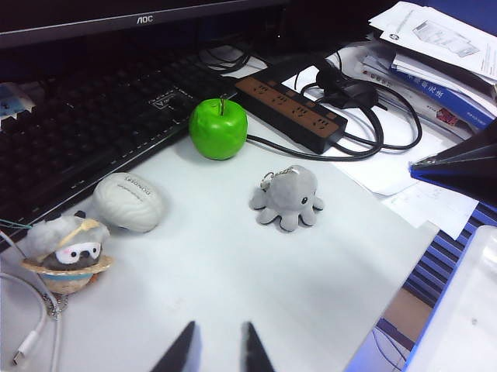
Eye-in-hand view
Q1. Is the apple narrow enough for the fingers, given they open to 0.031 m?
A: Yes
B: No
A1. B

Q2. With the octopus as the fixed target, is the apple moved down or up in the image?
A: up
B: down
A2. B

